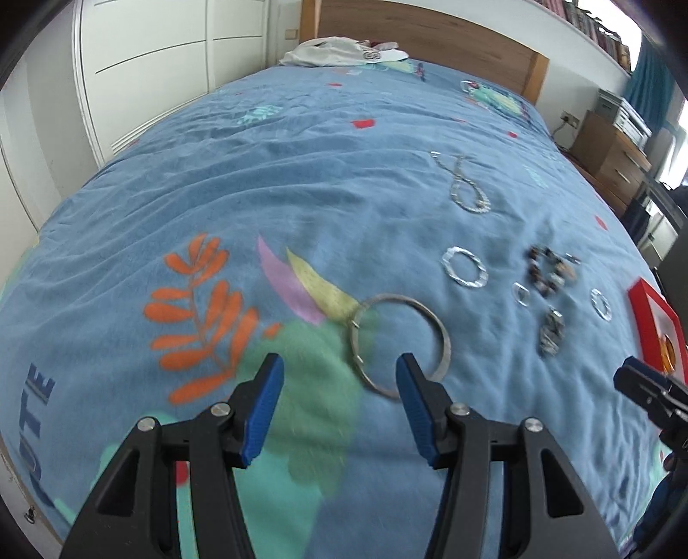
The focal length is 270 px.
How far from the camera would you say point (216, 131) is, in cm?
That's 33.3 cm.

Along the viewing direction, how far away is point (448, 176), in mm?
About 284 mm from the camera.

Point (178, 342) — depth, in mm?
Depth: 147 mm.

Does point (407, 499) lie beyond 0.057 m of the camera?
yes

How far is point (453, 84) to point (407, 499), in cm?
Somewhere around 139.4 cm.

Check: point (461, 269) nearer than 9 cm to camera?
no

